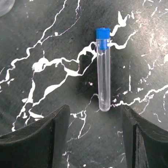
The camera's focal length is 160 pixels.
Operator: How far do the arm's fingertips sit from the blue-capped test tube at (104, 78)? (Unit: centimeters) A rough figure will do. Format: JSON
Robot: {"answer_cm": 4}
